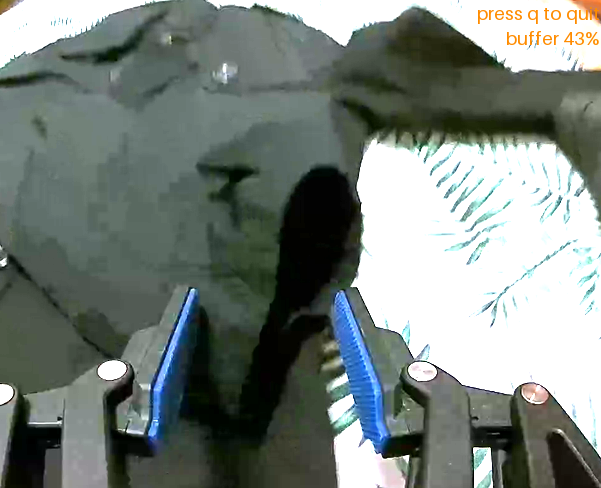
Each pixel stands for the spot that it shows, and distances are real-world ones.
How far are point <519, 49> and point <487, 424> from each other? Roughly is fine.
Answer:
44 centimeters
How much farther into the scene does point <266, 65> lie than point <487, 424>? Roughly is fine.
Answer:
24 centimeters, approximately.
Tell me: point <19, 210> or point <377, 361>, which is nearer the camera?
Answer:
Going with point <377, 361>.
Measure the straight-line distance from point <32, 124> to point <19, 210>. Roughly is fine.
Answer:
Somewhere around 11 centimeters.
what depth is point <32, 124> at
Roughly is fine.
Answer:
Its depth is about 26 centimeters.
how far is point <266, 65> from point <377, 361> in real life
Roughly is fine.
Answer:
Looks like 29 centimeters.
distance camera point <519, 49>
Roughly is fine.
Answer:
Around 36 centimeters.
